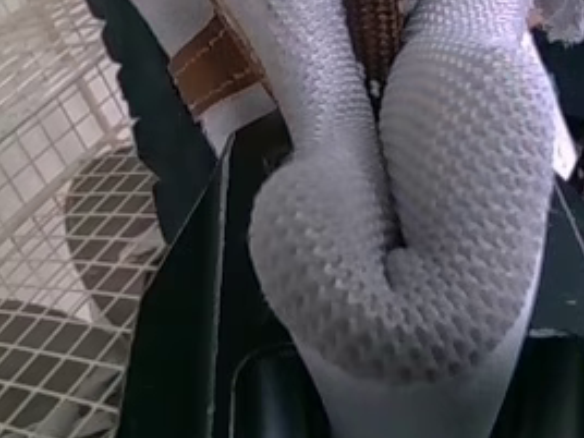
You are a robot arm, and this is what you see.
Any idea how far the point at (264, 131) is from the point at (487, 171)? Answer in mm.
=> 27 millimeters
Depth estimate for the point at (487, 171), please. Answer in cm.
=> 5.8 centimeters
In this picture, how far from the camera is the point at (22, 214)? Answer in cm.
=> 37.9 centimeters
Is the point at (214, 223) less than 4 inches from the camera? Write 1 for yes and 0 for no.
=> 1
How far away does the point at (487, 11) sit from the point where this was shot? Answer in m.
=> 0.065 meters
